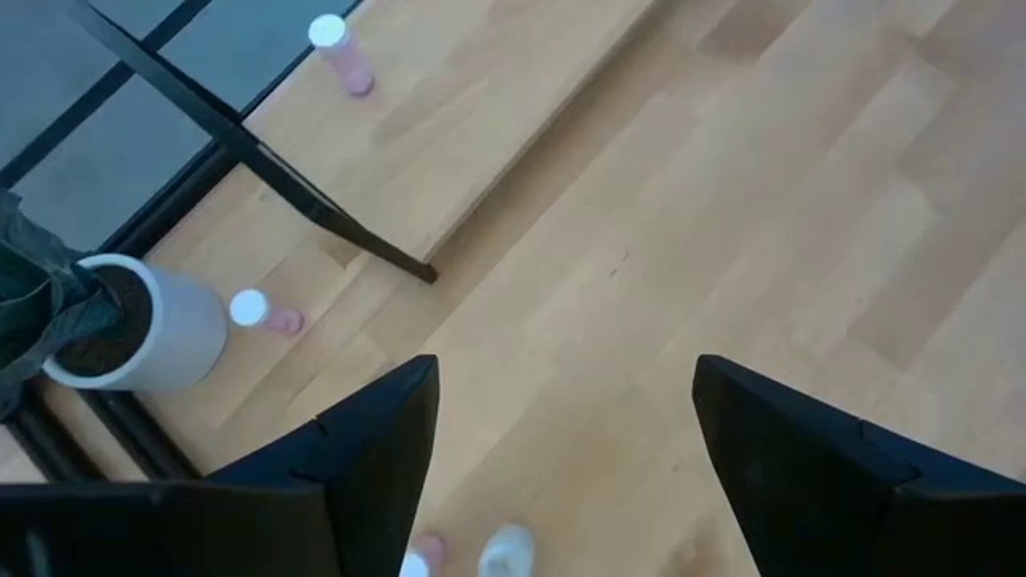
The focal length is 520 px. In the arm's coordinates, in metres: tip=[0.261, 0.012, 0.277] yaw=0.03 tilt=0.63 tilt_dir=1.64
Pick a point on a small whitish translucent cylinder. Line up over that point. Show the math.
Small whitish translucent cylinder: at (254, 313)
Where the gripper would land: (545, 427)
Gap right in the picture ≈ -0.207 m
Gap up in the picture ≈ 0.077 m
Picture right, in the arm's axes = (cos(yaw), sin(yaw)) = (cos(0.03), sin(0.03)) = (1.000, 0.030)
Picture up, in the arm's axes = (-sin(yaw), cos(yaw)) = (-0.030, 1.000)
Move = gap right × picture right + gap up × picture up = -0.207 × (1.000, 0.030) + 0.077 × (-0.030, 1.000) = (-0.209, 0.071) m
Target = tip + move = (0.261, 0.012) + (-0.209, 0.071) = (0.052, 0.083) m
Length of the move = √((-0.209)² + 0.071²) = 0.221 m
Lined up before moving (within 0.02 m)? 0.221 ≥ 0.02, so no
